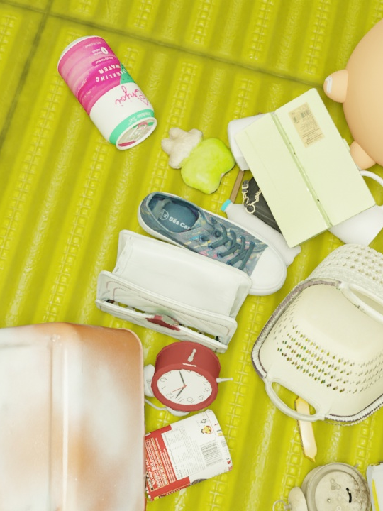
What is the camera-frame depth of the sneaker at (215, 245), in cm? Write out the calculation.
Opposite edges: (142, 200), (283, 284)
Physical size parallel to the image plane ≈ 23.0 cm
Size in pixels = √((283 − 142)² + (284 − 200)²) = 164 px
Focal length ≈ 650 px
Depth = focal length × physical size ÷ size in pixels = 650 × 23.0 ÷ 164 = 91.2 cm
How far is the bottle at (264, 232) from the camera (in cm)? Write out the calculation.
Opposite edges: (222, 204), (295, 257)
Physical size parallel to the image plane ≈ 13.7 cm
Size in pixels = √((295 − 222)² + (257 − 204)²) = 90 px
Depth = focal length × physical size ÷ size in pixels = 650 × 13.7 ÷ 90 = 98.9 cm
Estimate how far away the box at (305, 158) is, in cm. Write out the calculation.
Opposite edges: (274, 110), (333, 226)
Physical size parallel to the image plane ≈ 18.1 cm
Size in pixels = √((333 − 274)² + (226 − 110)²) = 130 px
Depth = focal length × physical size ÷ size in pixels = 650 × 18.1 ÷ 130 = 90.5 cm
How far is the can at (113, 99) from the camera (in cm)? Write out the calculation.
Opposite edges: (71, 42), (142, 141)
Physical size parallel to the image plane ≈ 18.7 cm
Size in pixels = √((142 − 71)² + (141 − 42)²) = 122 px
Depth = focal length × physical size ÷ size in pixels = 650 × 18.7 ÷ 122 = 99.6 cm
